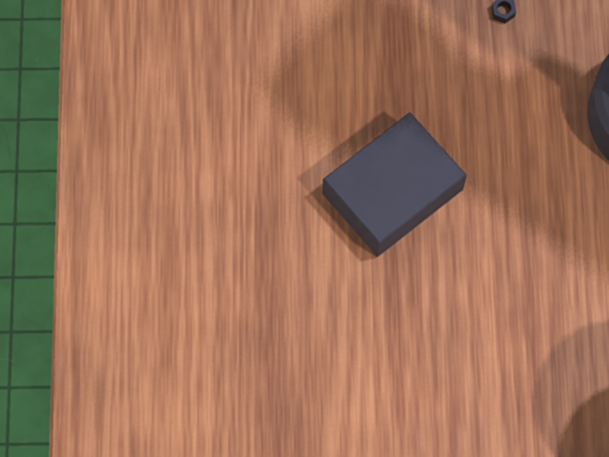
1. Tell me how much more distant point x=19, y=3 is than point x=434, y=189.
approx. 774 millimeters
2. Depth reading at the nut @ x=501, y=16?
approx. 1116 millimeters
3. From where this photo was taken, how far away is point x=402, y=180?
approx. 1064 millimeters
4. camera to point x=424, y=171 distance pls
approx. 1065 millimeters
